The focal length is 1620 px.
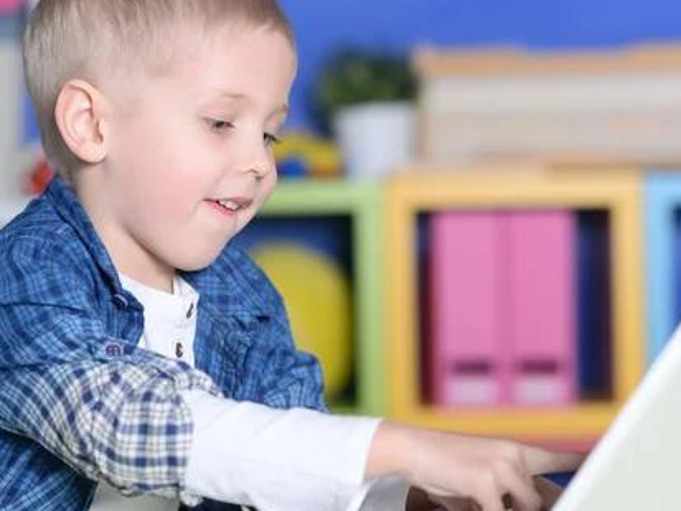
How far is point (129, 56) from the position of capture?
125 cm

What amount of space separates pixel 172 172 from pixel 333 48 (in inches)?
70.5

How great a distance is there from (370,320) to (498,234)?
0.84 ft

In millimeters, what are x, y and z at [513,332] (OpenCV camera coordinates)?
(286, 127, 2669)

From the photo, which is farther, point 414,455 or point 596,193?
point 596,193

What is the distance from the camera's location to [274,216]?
300 centimetres

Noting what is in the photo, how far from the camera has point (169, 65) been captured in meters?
1.23

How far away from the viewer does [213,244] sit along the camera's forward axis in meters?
1.26

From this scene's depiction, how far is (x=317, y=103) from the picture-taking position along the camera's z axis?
2960mm

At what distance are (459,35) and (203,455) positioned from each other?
2.12 m

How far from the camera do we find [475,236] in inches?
105

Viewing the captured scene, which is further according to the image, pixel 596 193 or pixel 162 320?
pixel 596 193

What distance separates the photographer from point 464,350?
2681mm

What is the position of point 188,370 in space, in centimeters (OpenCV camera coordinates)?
(-9, 7, 100)

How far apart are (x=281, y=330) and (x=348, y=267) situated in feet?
5.46

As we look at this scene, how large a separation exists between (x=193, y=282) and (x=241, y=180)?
15 centimetres

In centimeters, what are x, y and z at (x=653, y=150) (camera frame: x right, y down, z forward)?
(52, -18, 270)

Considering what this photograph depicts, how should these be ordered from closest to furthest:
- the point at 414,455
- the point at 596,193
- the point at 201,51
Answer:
1. the point at 414,455
2. the point at 201,51
3. the point at 596,193

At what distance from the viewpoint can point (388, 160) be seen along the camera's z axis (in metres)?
2.77

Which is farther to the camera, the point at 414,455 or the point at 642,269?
the point at 642,269

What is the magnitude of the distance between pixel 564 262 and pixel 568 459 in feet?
5.39

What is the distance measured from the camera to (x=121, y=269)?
1.28m

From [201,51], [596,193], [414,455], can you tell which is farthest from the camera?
[596,193]
